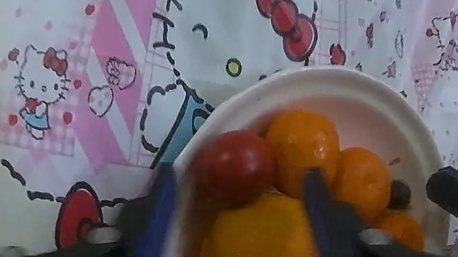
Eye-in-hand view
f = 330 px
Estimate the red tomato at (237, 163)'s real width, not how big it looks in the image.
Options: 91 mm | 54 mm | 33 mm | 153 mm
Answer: 33 mm
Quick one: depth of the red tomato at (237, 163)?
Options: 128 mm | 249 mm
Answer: 128 mm
